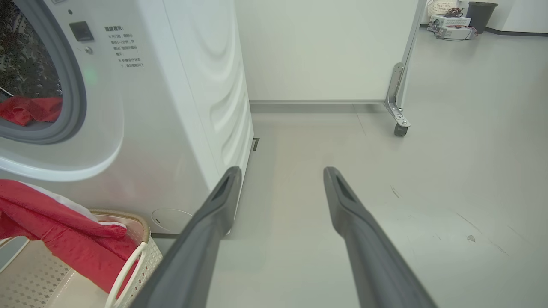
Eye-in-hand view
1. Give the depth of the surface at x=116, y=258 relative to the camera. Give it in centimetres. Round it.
35 centimetres.
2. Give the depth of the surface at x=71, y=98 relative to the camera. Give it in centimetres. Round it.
30 centimetres.
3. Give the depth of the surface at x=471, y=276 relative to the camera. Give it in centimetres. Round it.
43 centimetres.
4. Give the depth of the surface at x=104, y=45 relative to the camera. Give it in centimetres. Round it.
24 centimetres.
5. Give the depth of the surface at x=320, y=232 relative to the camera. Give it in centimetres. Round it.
54 centimetres.
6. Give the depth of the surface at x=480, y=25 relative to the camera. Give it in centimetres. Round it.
254 centimetres.
